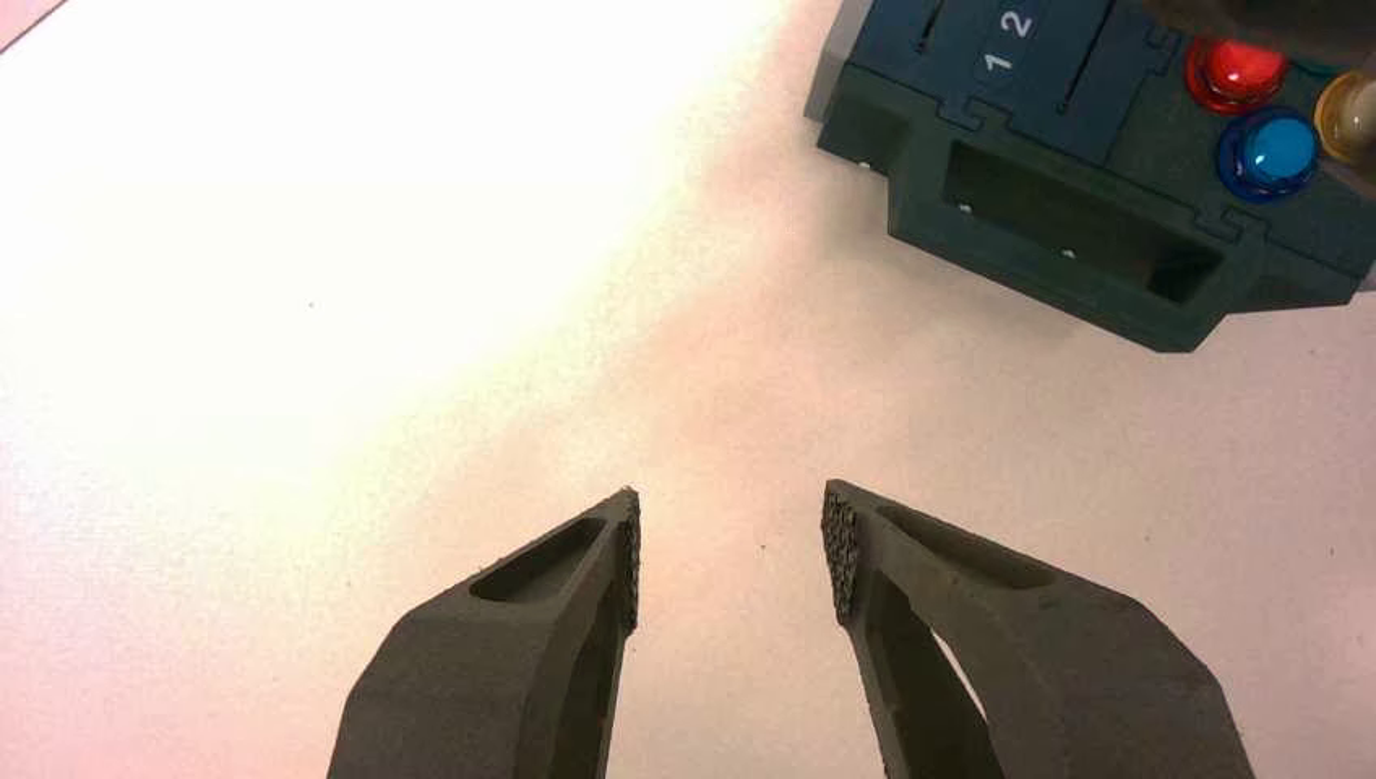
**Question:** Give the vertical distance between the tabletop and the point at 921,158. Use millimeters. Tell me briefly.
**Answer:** The point at 921,158 is 85 mm above the tabletop.

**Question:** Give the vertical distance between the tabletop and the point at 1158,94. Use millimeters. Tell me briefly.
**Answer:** Measured up from the tabletop, the point at 1158,94 is at 85 mm.

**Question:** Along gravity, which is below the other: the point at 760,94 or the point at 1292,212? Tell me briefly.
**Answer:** Of the point at 760,94 and the point at 1292,212, the point at 760,94 is lower.

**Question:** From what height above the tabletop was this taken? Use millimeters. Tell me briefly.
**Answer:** The lens's height over the tabletop is 353 mm.

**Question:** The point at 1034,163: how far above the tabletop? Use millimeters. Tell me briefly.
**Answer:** Relative to the tabletop, the height of the point at 1034,163 is 85 mm.

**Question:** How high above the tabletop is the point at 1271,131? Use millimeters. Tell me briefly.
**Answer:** Measured up from the tabletop, the point at 1271,131 is at 94 mm.

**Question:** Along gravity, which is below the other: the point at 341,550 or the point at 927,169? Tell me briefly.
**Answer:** Of the point at 341,550 and the point at 927,169, the point at 341,550 is lower.

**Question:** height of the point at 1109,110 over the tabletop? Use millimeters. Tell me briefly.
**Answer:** The point at 1109,110 is 85 mm above the tabletop.

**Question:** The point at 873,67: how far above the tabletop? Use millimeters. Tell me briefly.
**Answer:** Relative to the tabletop, the height of the point at 873,67 is 85 mm.

